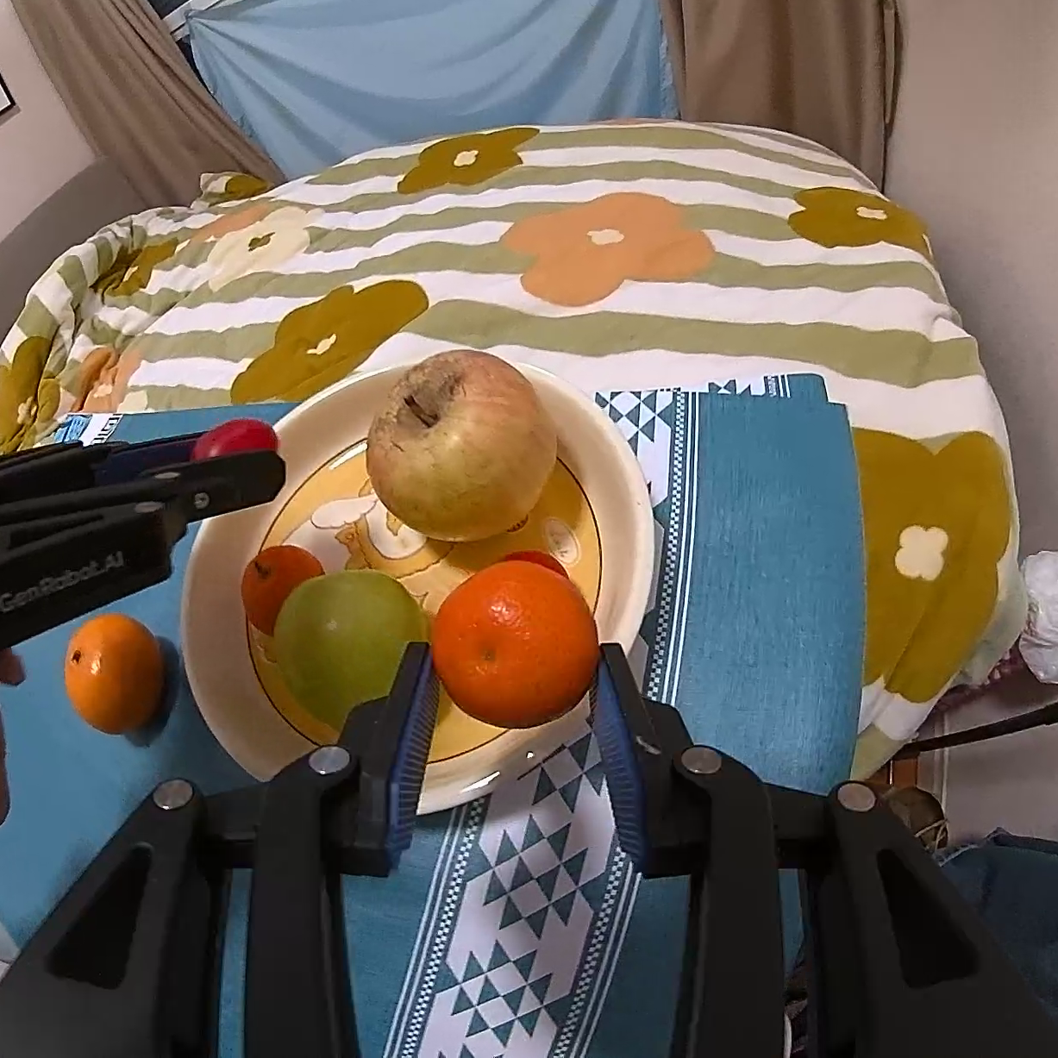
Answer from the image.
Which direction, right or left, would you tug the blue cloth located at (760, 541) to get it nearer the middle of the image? left
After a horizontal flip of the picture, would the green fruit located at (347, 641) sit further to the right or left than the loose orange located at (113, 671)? left
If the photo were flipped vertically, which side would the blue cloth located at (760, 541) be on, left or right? right
